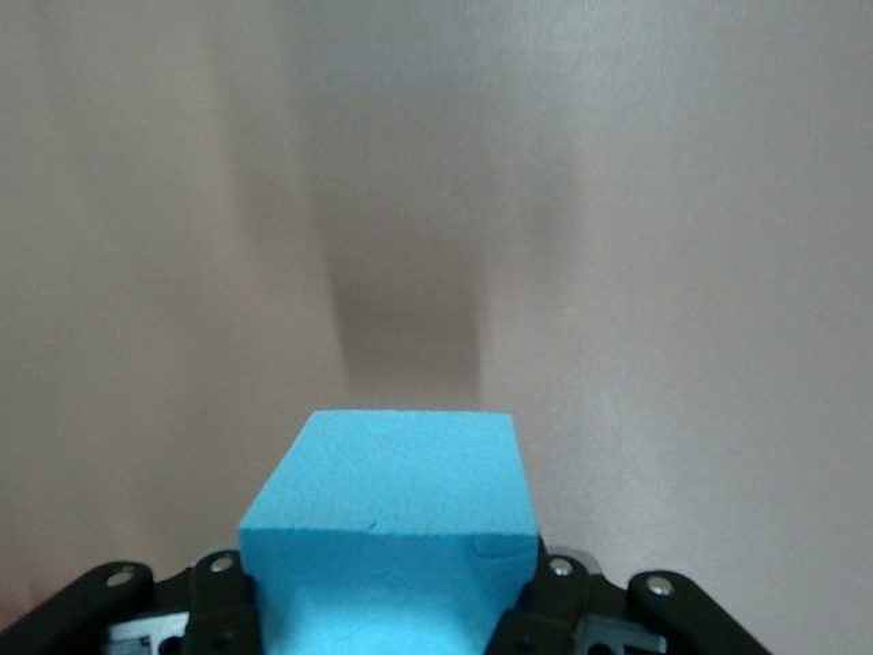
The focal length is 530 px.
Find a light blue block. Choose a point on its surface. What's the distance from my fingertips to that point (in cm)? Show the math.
Where the fingertips would meet: pixel (407, 533), depth ≈ 16.4 cm
Light blue block: pixel (389, 538), depth ≈ 10.1 cm
Forward = object depth - fingertip depth = 10.1 - 16.4 = -6.3 cm
Right of the fingertips ≈ 0.1 cm
Down from the fingertips ≈ -2.3 cm
Straight-line distance = sqrt(forward^2 + right^2 + down^2) = sqrt((-6.3)^2 + 0.1^2 + (-2.3)^2) = 6.7 cm
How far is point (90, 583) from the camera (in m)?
0.10
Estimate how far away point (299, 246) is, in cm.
23.9
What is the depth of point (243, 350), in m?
0.25
